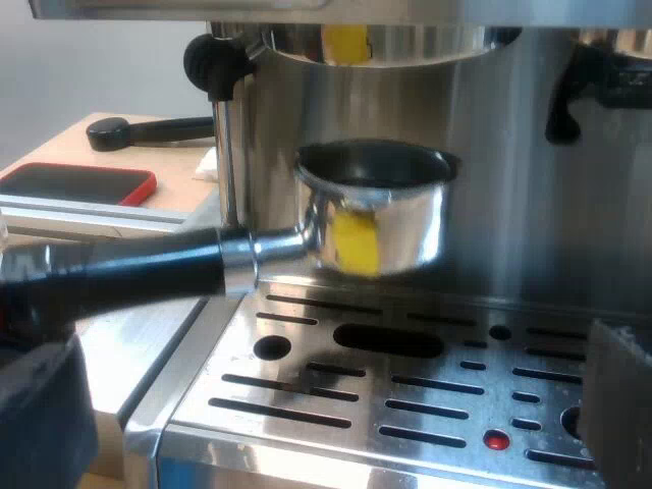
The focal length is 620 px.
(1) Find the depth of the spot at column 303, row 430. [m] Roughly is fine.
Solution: Depth: 0.27 m.
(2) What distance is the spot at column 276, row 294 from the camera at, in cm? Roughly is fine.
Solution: Estimated at 35 cm.
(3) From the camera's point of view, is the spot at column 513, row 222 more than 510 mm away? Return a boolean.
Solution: False
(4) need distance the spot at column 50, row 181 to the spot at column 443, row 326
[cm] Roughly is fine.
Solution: It's about 41 cm.
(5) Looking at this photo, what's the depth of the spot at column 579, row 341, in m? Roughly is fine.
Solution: It's 0.31 m away.
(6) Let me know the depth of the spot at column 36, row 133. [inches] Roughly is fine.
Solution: 35 in, roughly.
